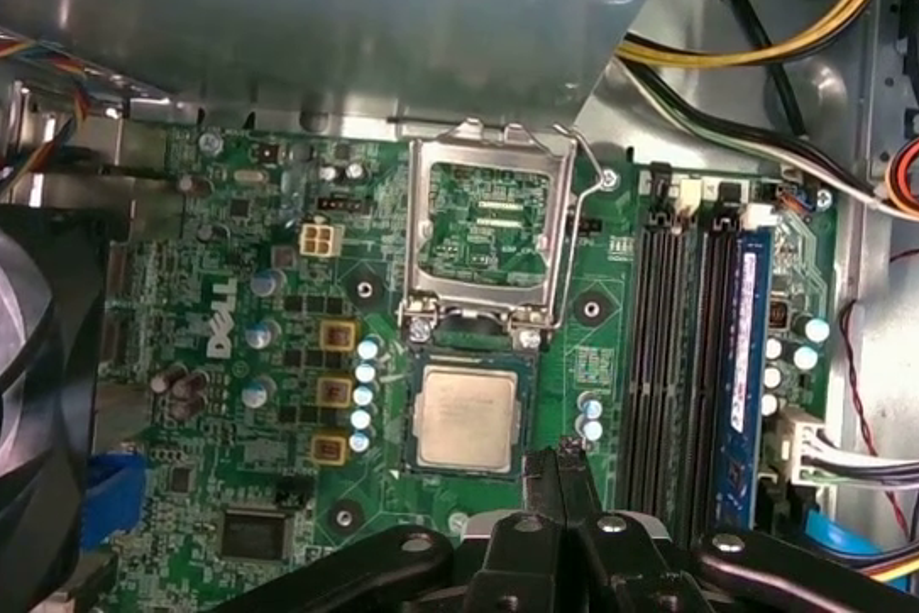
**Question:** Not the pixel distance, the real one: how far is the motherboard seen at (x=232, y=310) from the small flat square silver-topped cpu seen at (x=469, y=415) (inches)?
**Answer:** 3.4 inches

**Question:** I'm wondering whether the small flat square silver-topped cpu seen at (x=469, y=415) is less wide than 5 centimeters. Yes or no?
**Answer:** Yes

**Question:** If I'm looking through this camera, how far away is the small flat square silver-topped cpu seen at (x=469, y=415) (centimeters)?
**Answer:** 21.7 centimeters

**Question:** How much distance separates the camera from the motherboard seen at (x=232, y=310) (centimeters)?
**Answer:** 22.2 centimeters

